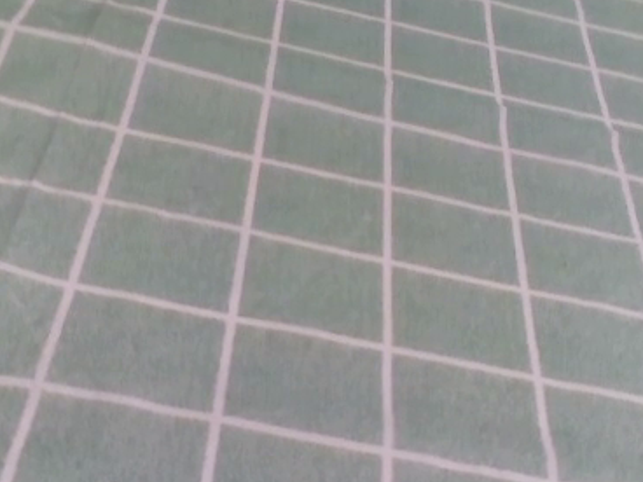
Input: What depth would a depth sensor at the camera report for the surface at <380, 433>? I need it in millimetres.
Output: 303 millimetres
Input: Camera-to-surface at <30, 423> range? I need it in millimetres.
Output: 274 millimetres
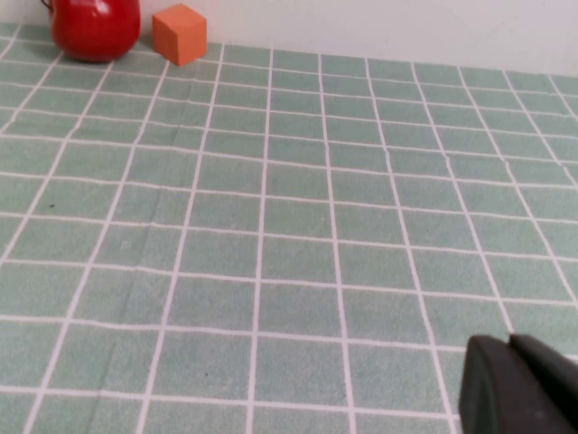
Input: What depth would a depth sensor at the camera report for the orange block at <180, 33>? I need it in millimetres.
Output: 493 millimetres
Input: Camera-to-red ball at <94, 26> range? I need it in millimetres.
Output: 458 millimetres
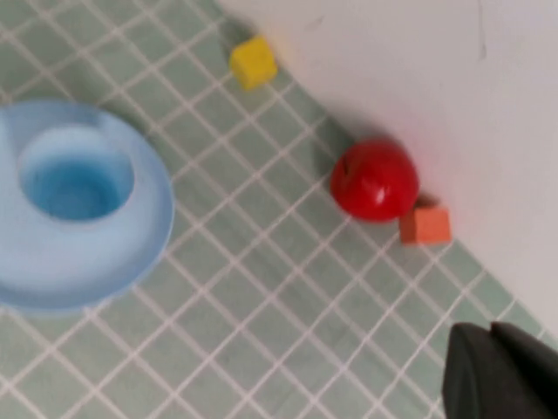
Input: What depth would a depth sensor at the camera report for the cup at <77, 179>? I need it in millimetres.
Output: 444 millimetres
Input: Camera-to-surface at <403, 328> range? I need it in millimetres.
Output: 533 millimetres
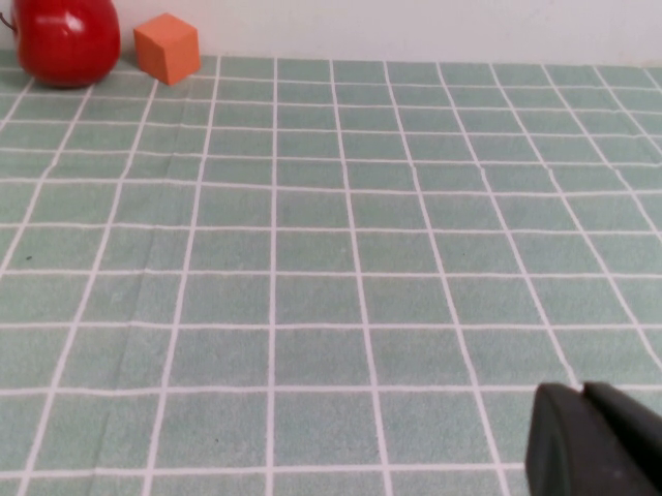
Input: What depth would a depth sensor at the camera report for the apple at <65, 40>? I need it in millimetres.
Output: 452 millimetres
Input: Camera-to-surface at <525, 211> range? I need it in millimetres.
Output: 421 millimetres
